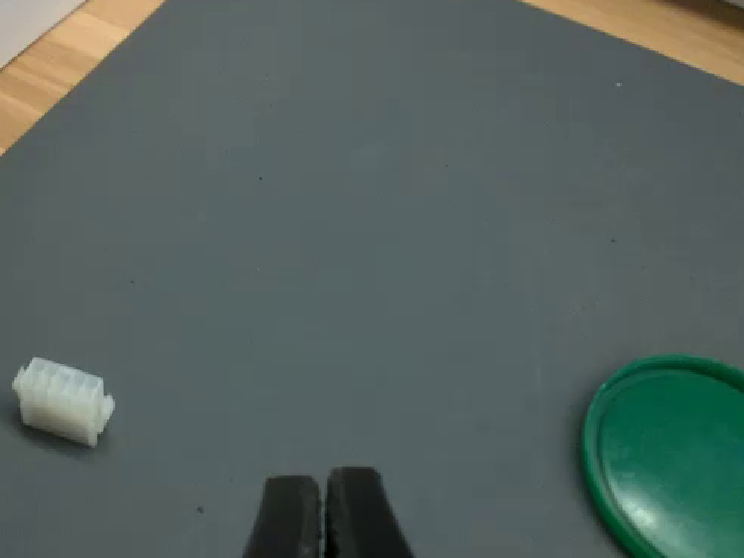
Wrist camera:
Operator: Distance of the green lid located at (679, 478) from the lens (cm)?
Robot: Close to 30.3cm.
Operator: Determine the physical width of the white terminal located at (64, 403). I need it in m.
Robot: Best guess: 0.030m.
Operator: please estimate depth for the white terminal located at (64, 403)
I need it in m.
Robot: Roughly 0.275m from the viewpoint.
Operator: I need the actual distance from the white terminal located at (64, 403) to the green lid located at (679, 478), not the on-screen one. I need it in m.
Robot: My estimate is 0.199m.
